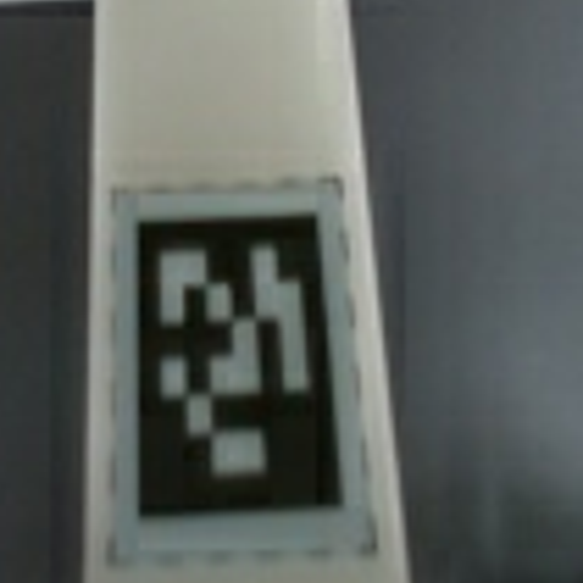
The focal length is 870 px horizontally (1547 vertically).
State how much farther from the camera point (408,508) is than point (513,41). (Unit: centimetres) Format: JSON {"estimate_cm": 11.2}
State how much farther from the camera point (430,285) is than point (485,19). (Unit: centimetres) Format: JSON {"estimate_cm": 5.3}
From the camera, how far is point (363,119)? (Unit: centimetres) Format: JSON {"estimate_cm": 28.8}
